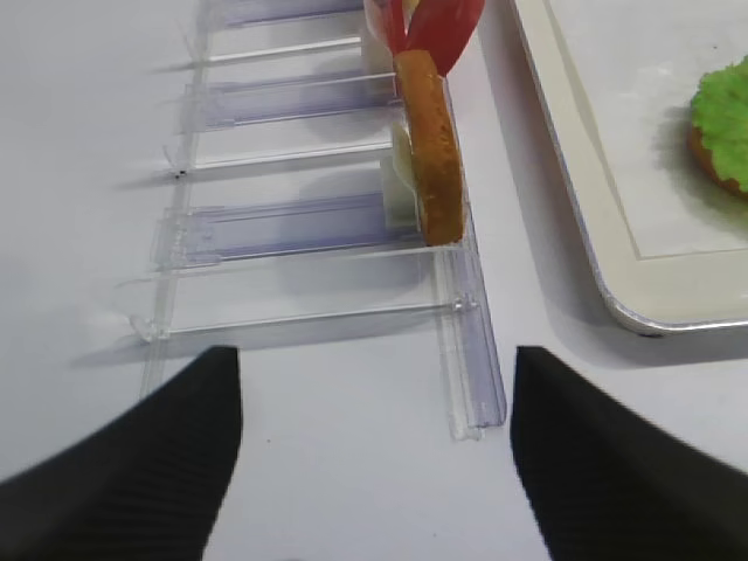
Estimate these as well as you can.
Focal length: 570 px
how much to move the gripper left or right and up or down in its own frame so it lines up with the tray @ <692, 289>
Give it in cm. 16.3 cm right / 5.5 cm down
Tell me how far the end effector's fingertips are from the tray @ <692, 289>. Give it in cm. 23.8 cm
